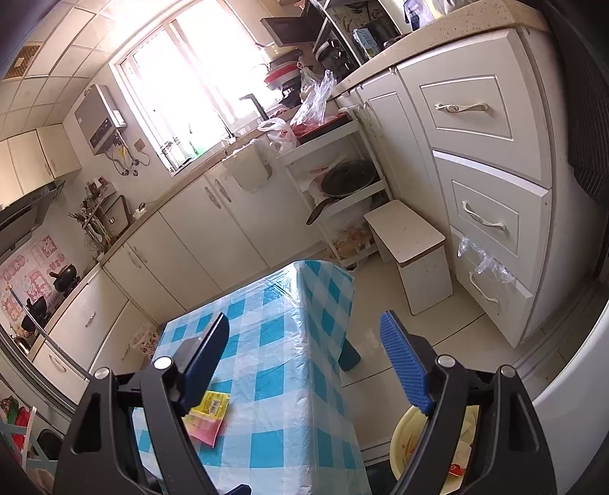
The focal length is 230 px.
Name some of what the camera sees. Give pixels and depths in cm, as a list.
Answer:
- yellow wrapper (211, 406): 30.8 cm
- bin (411, 430): 29.7 cm

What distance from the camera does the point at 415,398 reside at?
0.229ft

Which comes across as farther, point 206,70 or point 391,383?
point 206,70

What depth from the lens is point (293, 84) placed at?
1126 mm

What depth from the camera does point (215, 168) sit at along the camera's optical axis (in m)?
1.050

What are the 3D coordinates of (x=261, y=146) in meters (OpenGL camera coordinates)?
(-0.191, 0.480, -0.950)

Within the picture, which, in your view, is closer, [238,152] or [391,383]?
[391,383]

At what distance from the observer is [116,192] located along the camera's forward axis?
1.471 metres

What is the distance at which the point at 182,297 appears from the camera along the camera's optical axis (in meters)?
1.430

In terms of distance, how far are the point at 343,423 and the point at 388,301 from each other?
23.16 inches

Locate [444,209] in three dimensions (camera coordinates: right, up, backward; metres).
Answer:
(0.384, 0.126, -0.554)

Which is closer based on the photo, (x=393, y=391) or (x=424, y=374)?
(x=424, y=374)

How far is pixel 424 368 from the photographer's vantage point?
7.2 cm

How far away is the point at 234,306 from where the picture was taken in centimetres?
54.4

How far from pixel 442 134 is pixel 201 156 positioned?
5.271 feet

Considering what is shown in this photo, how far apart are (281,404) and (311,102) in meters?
0.976

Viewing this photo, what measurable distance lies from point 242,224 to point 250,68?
3.667 feet

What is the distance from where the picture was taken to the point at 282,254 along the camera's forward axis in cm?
132.1
